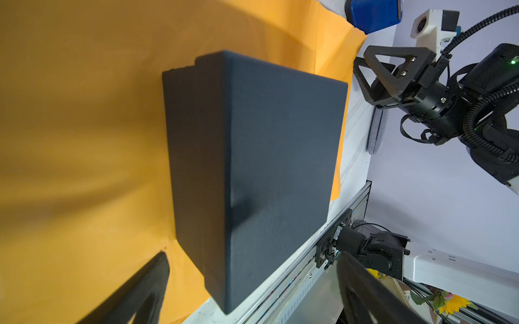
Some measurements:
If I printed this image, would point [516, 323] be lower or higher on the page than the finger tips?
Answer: lower
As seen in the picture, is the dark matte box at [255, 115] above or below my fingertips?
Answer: above
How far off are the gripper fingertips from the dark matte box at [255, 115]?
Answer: approximately 2.8 inches
